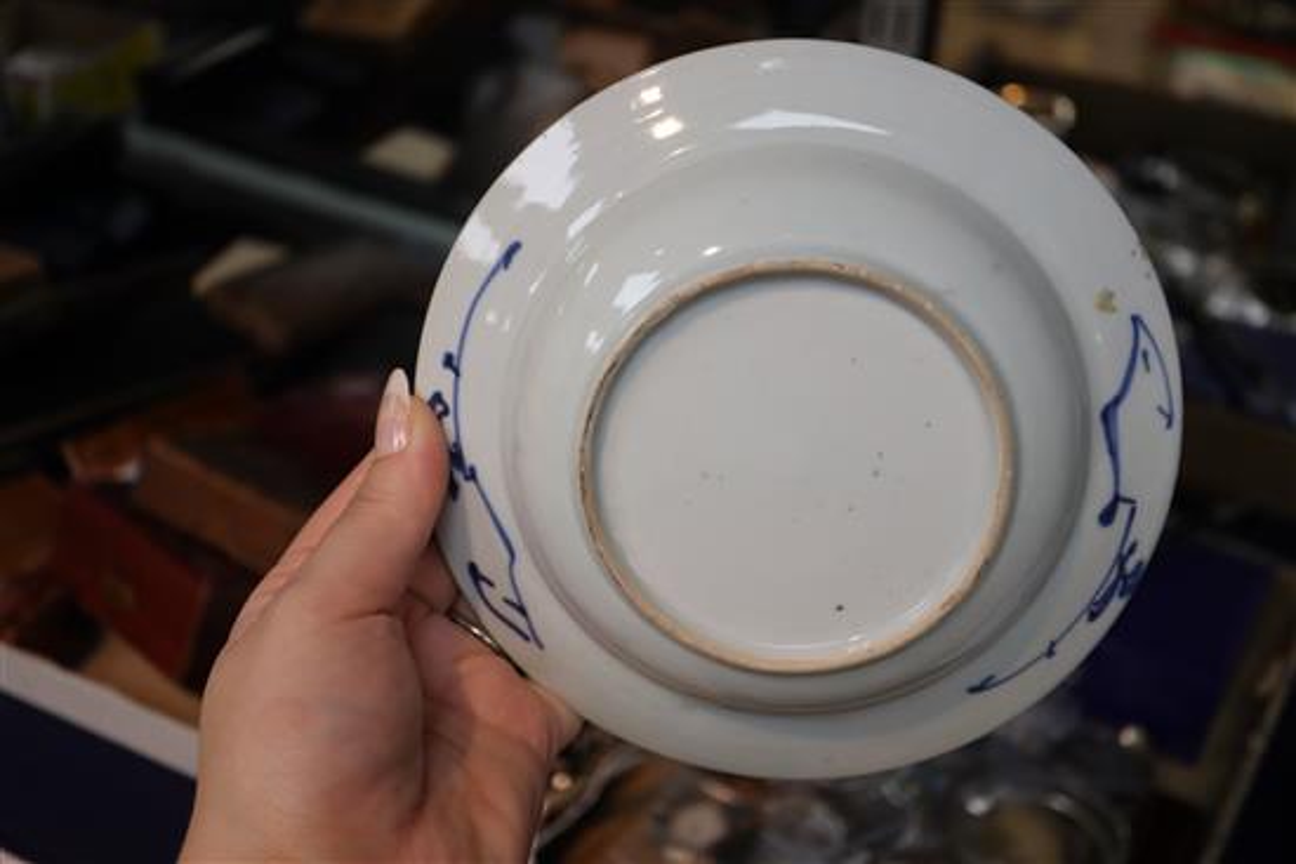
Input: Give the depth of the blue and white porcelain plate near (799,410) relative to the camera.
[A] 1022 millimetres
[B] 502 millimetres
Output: [B]
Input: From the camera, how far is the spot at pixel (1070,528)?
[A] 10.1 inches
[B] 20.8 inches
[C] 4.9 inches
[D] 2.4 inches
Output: [B]
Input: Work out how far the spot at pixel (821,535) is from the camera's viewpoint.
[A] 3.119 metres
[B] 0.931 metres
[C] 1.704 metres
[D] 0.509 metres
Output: [D]
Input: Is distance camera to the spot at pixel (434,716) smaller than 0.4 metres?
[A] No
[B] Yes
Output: [A]
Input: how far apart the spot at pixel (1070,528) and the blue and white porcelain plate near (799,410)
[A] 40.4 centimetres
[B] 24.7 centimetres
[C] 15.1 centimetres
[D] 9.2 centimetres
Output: [D]
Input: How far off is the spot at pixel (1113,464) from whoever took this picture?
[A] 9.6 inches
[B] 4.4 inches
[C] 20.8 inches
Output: [C]
